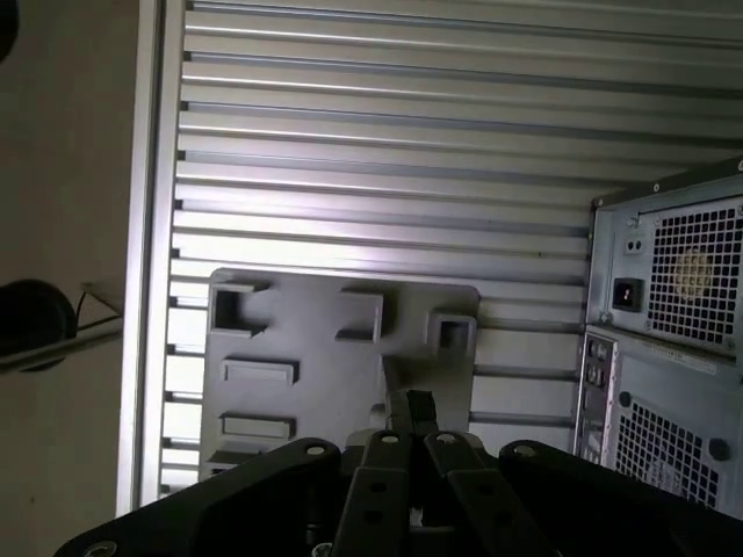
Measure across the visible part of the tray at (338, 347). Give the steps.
Actual span ~ 21.5 cm
Opposite edges: (206, 372), (472, 387)
Span in pixels = sqrt((472 - 206)**2 + (387 - 372)**2) = 266 px
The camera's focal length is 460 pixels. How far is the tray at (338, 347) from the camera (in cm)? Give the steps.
Depth = focal length * actual span / span in pixels = 460 * 21.5 / 266 = 37.2 cm
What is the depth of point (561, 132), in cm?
36.5
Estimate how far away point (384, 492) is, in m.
0.090
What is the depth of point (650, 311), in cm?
30.7
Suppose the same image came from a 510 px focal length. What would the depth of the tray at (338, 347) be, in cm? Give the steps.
Depth = focal length * actual span / span in pixels = 510 * 21.5 / 266 = 41.2 cm
